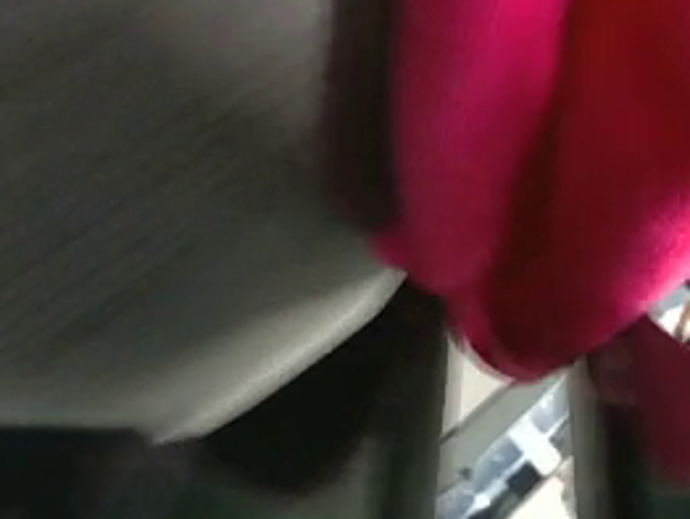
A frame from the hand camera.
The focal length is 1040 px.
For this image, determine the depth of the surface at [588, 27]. 0.076m
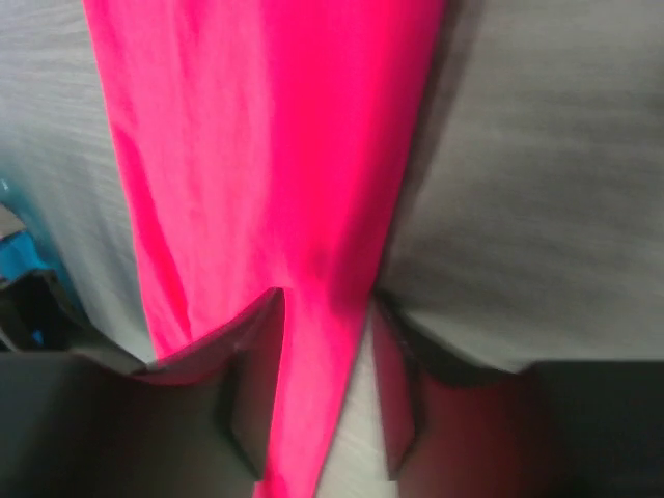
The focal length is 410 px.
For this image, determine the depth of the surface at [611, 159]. 0.086m
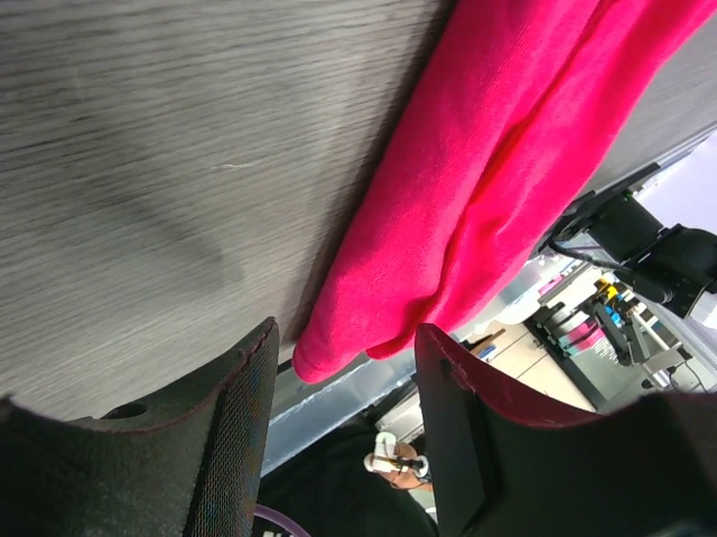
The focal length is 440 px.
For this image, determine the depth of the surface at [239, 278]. 0.151m
